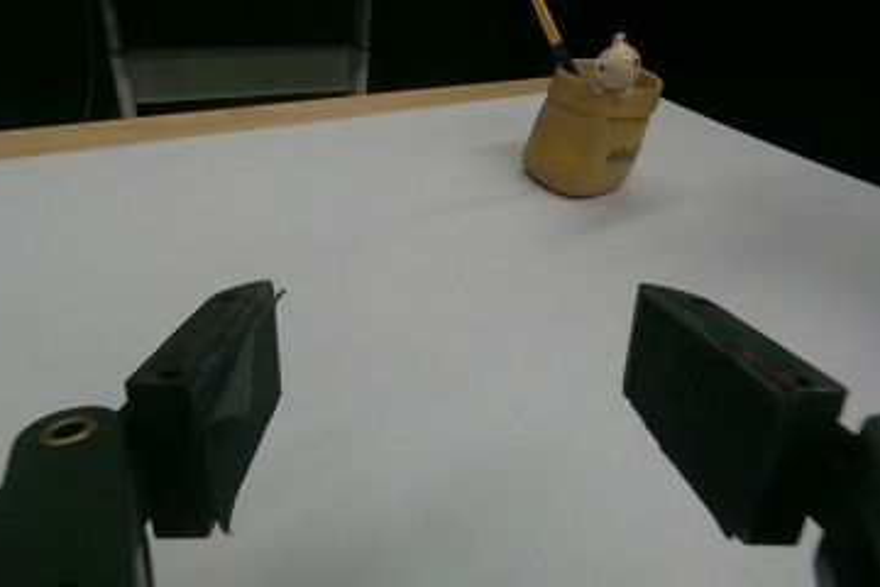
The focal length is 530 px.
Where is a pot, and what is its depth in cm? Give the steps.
Location: (590, 135)
Opposite edges: (544, 107), (640, 148)
Size in pixels = √((640 − 544)² + (148 − 107)²) = 104 px
True size ≈ 7.5 cm
Distance = focal length × true size ÷ size in pixels = 530 × 7.5 ÷ 104 = 38.2 cm
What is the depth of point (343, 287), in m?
0.276
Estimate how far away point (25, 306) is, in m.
0.238
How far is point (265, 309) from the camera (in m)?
0.087
